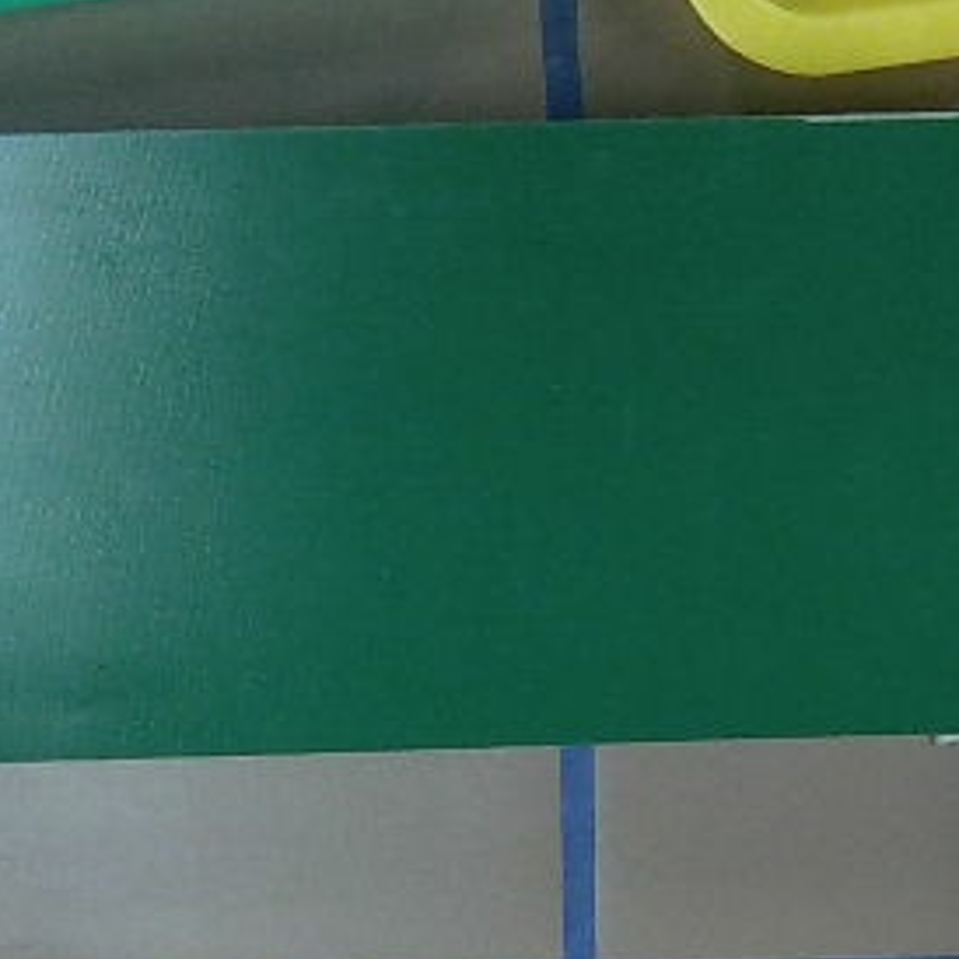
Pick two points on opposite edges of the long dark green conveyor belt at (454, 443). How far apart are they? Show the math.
True size ≈ 14.7 cm
Edge pixels: (446, 126), (462, 742)
Apparent size = √((462 − 446)² + (742 − 126)²) = 616 px
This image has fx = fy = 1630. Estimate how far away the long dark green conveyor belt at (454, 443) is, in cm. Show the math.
Distance from the camera = focal length × true size ÷ apparent size = 1630 × 14.7 ÷ 616 = 38.9 cm
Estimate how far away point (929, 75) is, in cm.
43.8
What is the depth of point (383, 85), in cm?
44.0
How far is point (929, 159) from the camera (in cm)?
38.2
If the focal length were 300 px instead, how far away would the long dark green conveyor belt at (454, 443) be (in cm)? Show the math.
Distance from the camera = focal length × true size ÷ apparent size = 300 × 14.7 ÷ 616 = 7.2 cm
